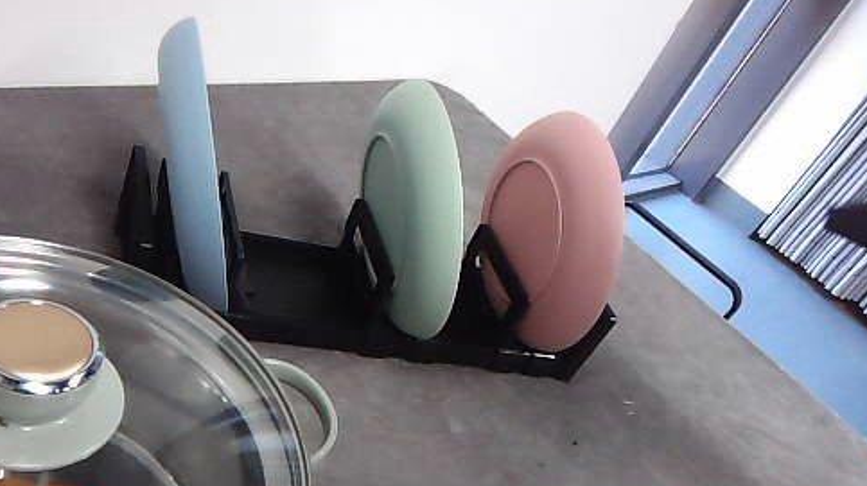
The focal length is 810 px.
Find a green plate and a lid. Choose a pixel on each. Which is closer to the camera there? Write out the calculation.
Green plate: at (413, 182), depth ≈ 56.6 cm
Lid: at (198, 477), depth ≈ 43.4 cm
Compare the depths: 43.4 < 56.6
Answer: lid
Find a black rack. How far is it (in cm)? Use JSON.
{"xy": [297, 293], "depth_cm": 67.5}
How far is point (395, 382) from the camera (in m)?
0.66
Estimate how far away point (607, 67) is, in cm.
146.1
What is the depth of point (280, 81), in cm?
97.9
